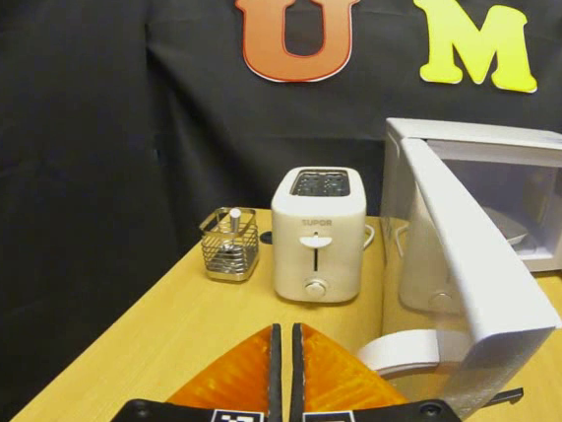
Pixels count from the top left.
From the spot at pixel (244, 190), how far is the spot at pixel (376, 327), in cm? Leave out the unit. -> 55.7
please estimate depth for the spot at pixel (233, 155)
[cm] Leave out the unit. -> 77.6
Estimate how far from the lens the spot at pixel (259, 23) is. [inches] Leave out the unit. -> 25.5
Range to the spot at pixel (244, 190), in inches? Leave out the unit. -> 32.3
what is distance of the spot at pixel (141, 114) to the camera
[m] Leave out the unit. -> 0.699
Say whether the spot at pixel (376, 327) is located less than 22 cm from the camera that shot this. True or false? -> false
